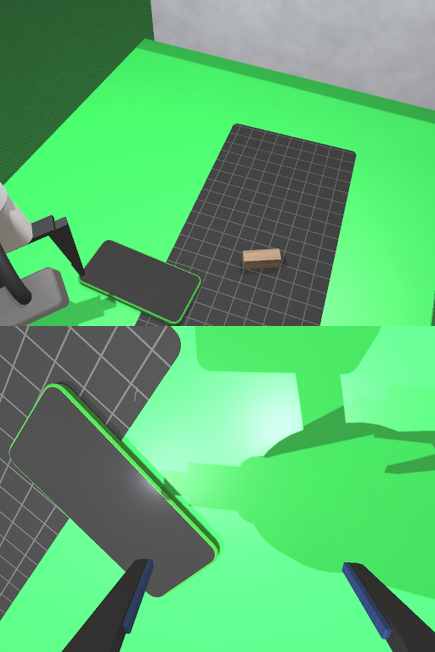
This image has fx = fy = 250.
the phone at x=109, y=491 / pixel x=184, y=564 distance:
2.9 inches
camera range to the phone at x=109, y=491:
6.9 inches
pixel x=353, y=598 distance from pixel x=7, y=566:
11.8 inches
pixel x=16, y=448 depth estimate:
7.1 inches
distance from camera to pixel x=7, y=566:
9.5 inches
